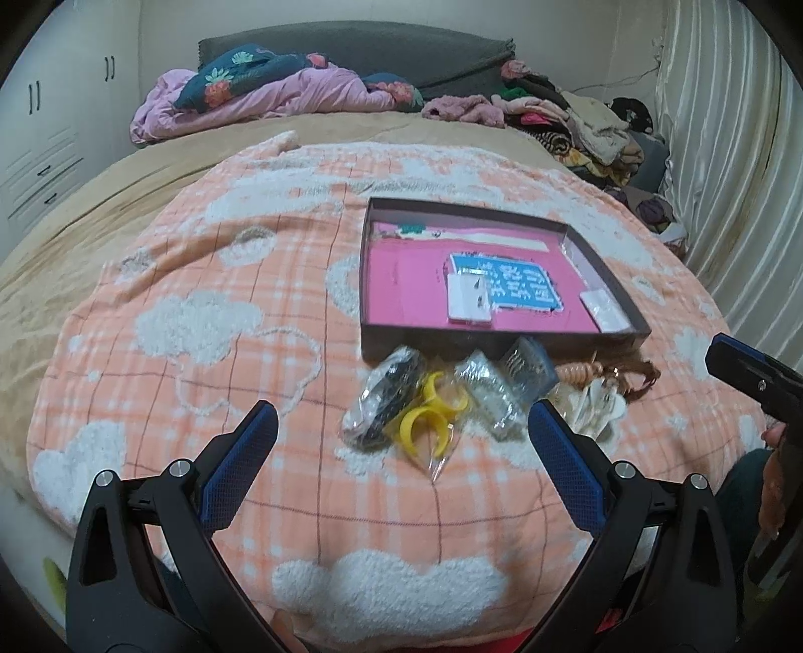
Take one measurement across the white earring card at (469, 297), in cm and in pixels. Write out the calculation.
Physical span ≈ 4.0 cm
Edges: (447, 297), (488, 297)
Span in pixels = 488 - 447 = 41 px
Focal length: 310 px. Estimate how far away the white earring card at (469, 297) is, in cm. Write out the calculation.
Depth = focal length * physical span / span in pixels = 310 * 4.0 / 41 = 30.2 cm
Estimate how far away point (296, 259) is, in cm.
32.6
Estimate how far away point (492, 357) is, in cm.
24.7
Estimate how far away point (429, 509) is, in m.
0.172
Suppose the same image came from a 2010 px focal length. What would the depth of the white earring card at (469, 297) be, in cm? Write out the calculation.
Depth = focal length * physical span / span in pixels = 2010 * 4.0 / 41 = 196.1 cm
